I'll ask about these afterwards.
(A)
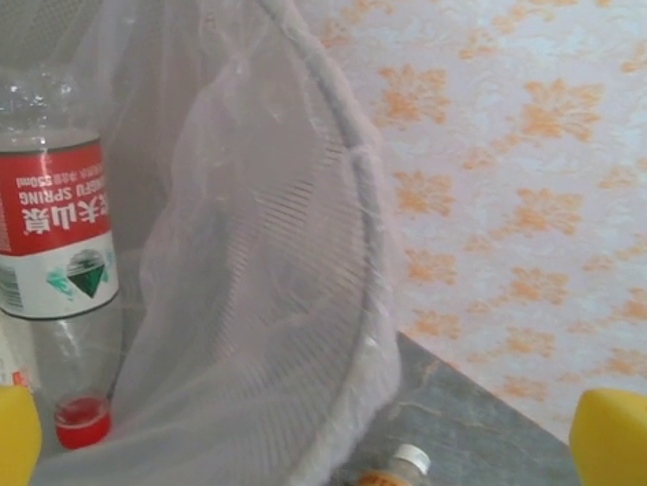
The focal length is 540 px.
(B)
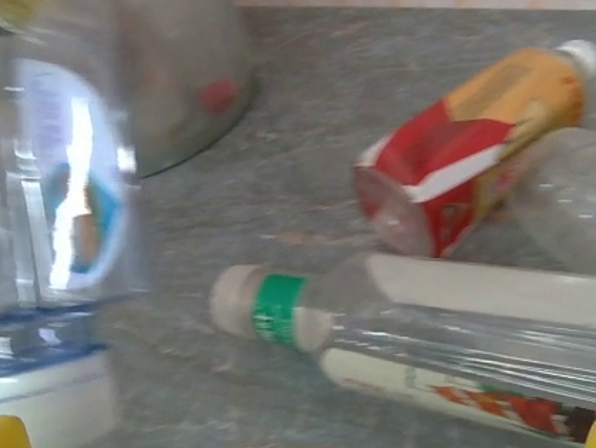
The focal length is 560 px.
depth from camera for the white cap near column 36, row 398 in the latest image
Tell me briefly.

Close to 11.7 cm.

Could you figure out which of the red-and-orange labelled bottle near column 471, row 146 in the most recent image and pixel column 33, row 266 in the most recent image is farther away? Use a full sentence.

The red-and-orange labelled bottle near column 471, row 146 in the most recent image lies farther out.

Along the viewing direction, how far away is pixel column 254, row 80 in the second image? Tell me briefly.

52.8 cm from the camera.

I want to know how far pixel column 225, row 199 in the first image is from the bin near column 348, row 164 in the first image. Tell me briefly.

Roughly 6.6 cm.

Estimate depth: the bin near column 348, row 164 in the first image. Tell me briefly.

I'd say 22.3 cm.

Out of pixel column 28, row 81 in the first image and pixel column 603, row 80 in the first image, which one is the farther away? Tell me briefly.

I think pixel column 603, row 80 in the first image.

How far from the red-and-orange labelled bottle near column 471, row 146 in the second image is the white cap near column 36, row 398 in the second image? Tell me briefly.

Estimated: 24.9 cm.

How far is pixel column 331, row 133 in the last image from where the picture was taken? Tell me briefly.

45.2 cm from the camera.

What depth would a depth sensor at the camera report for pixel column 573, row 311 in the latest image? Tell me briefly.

20.9 cm.

